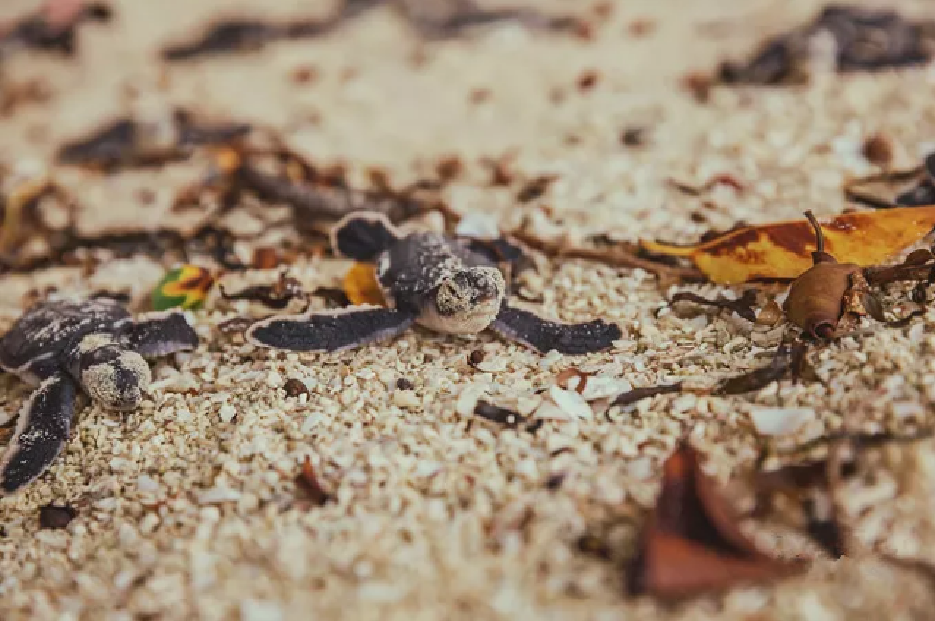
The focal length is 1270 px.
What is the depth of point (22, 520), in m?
0.270
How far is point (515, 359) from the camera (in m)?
0.289
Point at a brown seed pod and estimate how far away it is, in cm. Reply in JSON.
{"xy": [820, 290], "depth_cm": 27.1}
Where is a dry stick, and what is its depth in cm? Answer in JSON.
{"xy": [606, 257], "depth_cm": 32.3}
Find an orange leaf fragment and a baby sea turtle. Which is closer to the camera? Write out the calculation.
Orange leaf fragment: at (695, 539), depth: about 23.1 cm
Baby sea turtle: at (425, 296), depth: about 29.3 cm
Compare the depths: 23.1 < 29.3
Closer to the camera: orange leaf fragment
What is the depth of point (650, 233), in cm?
33.3
